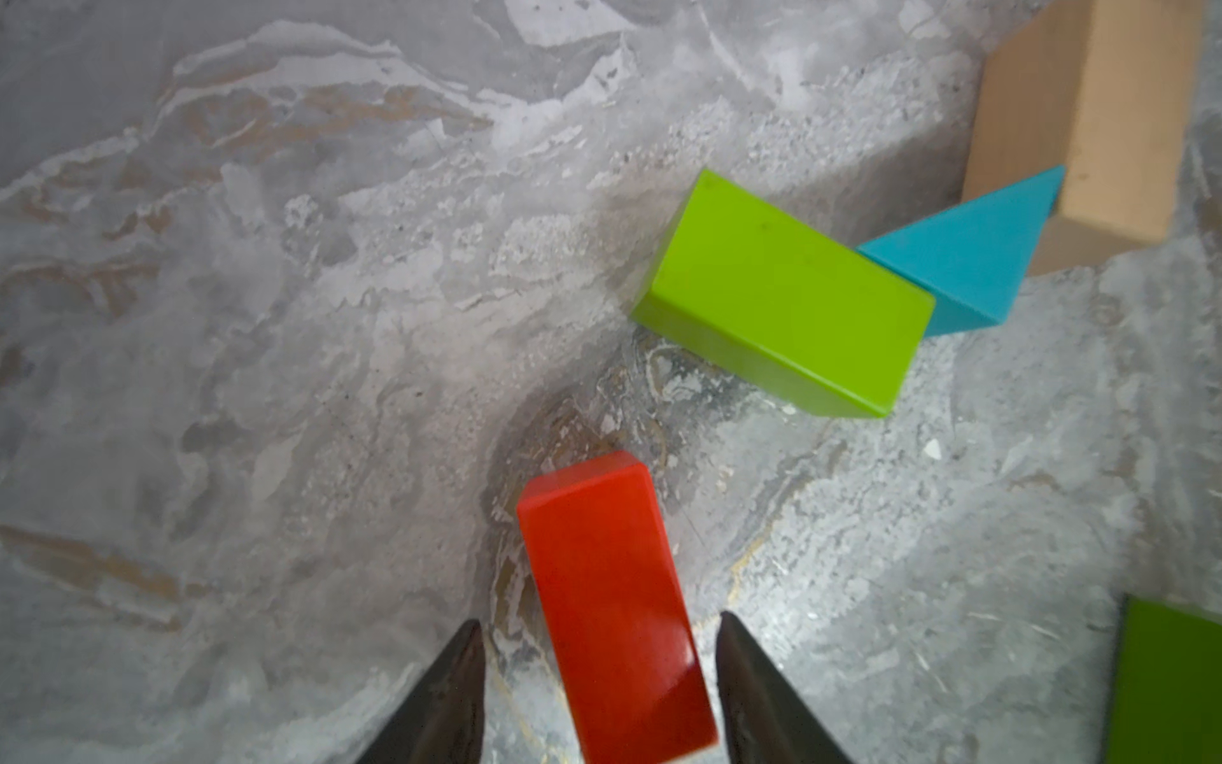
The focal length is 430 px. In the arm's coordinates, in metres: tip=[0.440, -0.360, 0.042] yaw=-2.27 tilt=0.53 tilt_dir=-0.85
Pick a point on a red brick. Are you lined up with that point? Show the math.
Red brick: pixel (594, 528)
Going straight down, the gripper lands at: (600, 632)
Error right in the picture ≈ -0.002 m
Error up in the picture ≈ 0.024 m
Picture right, in the arm's axes = (cos(yaw), sin(yaw)) = (cos(-2.27), sin(-2.27)) = (-0.644, -0.765)
Picture up, in the arm's axes = (-sin(yaw), cos(yaw)) = (0.765, -0.644)
Move = error right · picture right + error up · picture up = -0.002 · (-0.644, -0.765) + 0.024 · (0.765, -0.644) = (0.020, -0.014) m
Target = tip + move = (0.440, -0.360) + (0.020, -0.014) = (0.460, -0.374) m
Length of the move = √(0.020² + (-0.014)²) = 0.024 m
Lined up (within 0.02 m)? 0.024 ≥ 0.02, so no
